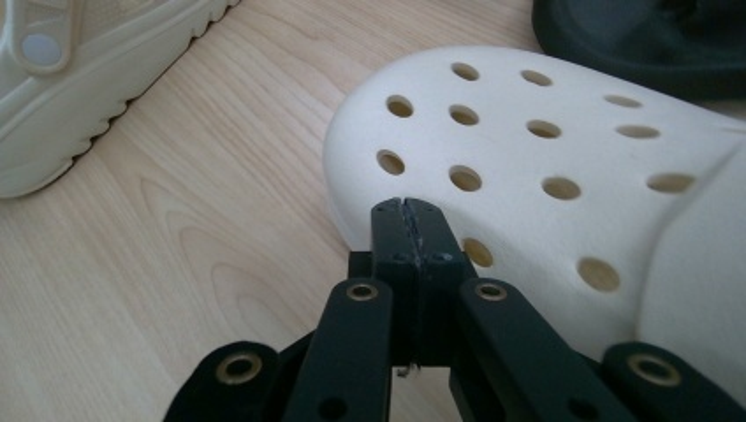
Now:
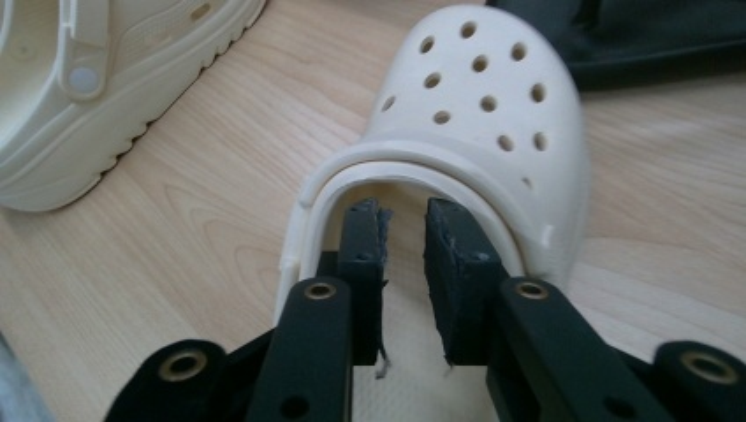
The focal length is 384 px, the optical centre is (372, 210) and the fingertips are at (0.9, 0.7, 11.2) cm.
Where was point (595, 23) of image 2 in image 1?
[691, 10]
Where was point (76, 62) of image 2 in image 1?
[30, 27]
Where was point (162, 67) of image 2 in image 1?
[143, 36]
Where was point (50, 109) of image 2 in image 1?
[4, 83]
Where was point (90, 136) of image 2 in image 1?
[56, 115]
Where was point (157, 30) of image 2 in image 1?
out of view
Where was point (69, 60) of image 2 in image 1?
[21, 25]
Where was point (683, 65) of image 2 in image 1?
out of view
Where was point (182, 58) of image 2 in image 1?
[167, 26]
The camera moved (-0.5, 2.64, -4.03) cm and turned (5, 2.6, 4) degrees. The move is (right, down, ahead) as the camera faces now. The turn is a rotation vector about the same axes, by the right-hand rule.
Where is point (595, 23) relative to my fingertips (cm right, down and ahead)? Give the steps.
Match in image 1: (691, 10)
Lens distortion: small
Corrected for the turn = (691, 10) rotated by (-5, -2.6, -4) degrees = (638, 37)
Disparity in x = 638 - 595 = 43 px
Pixels from centre = 638 - 372 = 266 px
Depth = (focal length × move right - pixels from centre × move ahead) / disparity = (384 × (-0.5) - 266 × (-4.03)) / 43 = (-192 - (-1071.98)) / 43 = 879.98 / 43 = 20.5 cm
Right of the camera ≈ 12.1 cm
Down from the camera ≈ -10.1 cm
From the fingertips = (right, down, depth) - fingertips = (12.1, -10.1, 20.5) - (0.9, 0.7, 11.2) = (11.2, -10.8, 9.3) cm
Between the fingers? no
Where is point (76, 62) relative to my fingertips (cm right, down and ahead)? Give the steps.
Match in image 1: (30, 27)
Lens distortion: small
Corrected for the turn = (30, 27) rotated by (-5, -2.6, -4) degrees = (-1, 84)
Disparity in x = -1 - 76 = -77 px
Pixels from centre = -1 - 372 = -373 px
Depth = (focal length × move right - pixels from centre × move ahead) / disparity = (384 × (-0.5) - (-373) × (-4.03)) / (-77) = (-192 - 1503.19) / (-77) = -1695.19 / (-77) = 22.0 cm
Right of the camera ≈ -17.2 cm
Down from the camera ≈ -8.6 cm
From the fingertips = (right, down, depth) - fingertips = (-17.2, -8.6, 22.0) - (0.9, 0.7, 11.2) = (-18.1, -9.3, 10.8) cm
Between the fingers? no
